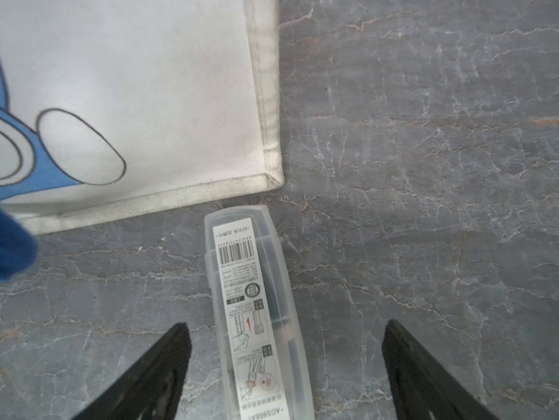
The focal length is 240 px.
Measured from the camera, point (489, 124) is 0.180 m away.
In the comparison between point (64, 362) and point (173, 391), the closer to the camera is point (173, 391).
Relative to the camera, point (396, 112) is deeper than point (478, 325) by 0.037 m.
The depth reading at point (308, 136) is 0.180 m.
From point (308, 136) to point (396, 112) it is 0.072 m.
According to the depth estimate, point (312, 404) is 0.134 m from the camera.
